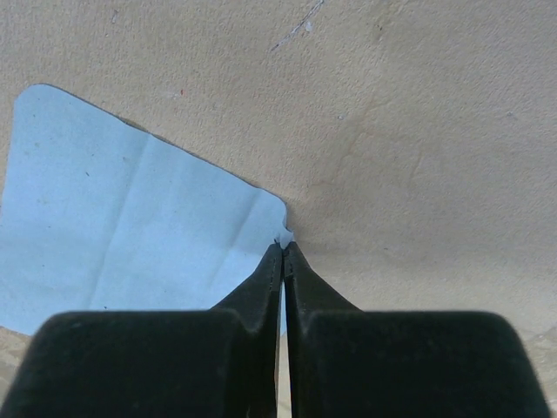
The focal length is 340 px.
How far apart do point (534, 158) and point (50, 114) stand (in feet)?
0.606

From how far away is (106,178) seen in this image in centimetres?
13.8

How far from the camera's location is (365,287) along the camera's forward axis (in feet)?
0.527

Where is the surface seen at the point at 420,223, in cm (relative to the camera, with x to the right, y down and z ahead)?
(5.8, 0.4, 14.4)

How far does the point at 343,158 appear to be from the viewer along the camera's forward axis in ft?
0.432

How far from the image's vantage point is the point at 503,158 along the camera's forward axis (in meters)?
0.130

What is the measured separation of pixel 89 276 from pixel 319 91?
135mm

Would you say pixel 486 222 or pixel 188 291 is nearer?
pixel 486 222

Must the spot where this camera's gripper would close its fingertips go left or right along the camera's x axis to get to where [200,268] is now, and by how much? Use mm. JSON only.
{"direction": "left", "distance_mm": 37}

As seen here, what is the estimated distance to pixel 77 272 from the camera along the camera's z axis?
0.160m

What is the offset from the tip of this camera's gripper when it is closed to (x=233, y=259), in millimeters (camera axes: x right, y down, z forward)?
(-22, 5, 5)

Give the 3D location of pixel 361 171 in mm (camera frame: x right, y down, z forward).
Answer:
(30, -17, 134)

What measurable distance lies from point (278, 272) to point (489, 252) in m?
0.099

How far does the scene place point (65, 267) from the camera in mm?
159

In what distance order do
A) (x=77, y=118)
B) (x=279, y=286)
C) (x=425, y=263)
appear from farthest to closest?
(x=425, y=263)
(x=77, y=118)
(x=279, y=286)

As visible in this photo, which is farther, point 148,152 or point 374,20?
point 148,152

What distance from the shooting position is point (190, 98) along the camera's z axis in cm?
12.3

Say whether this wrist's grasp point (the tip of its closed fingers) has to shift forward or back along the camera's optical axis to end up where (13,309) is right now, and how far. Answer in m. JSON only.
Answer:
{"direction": "forward", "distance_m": 0.023}

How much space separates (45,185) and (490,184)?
0.181 m

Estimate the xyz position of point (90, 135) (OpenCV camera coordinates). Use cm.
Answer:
(-7.4, -3.0, 13.0)

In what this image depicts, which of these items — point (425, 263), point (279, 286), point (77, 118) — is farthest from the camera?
point (425, 263)

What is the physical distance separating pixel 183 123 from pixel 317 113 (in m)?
0.050

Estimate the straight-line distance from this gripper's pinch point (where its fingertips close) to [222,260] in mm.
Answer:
28

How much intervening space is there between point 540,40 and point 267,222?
115 mm

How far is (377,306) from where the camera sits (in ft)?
0.544

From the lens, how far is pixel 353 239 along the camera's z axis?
0.149m
